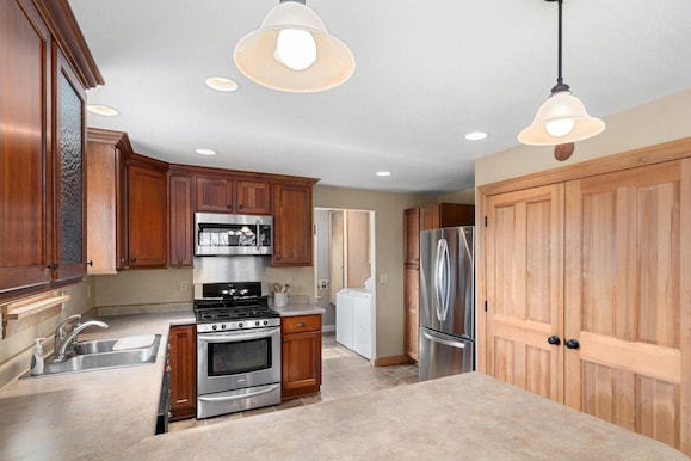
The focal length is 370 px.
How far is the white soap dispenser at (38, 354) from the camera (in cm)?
187.5
